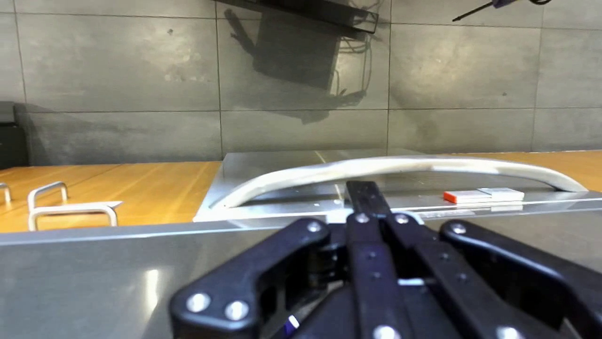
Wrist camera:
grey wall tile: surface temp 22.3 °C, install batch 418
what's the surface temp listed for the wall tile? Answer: The wall tile's surface temp is listed as 22.3 °C.
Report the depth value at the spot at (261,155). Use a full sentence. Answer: The estimated depth of the spot at (261,155) from the camera is 39.5 inches.
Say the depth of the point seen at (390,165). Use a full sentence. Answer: Seen from the camera, the point seen at (390,165) lies at a depth of 18.6 inches.
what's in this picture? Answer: A black robot gripper in front of a metal surface with a long curved handle, with orange-brown wood surfaces and a grey tiled wall behind.
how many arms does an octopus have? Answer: Eight arms
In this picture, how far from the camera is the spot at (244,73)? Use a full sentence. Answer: Relative to the camera, the spot at (244,73) sits at a depth of 43.6 inches.
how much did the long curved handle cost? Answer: I can't tell the handle's price from a photo.
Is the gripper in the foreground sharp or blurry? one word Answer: Blurry
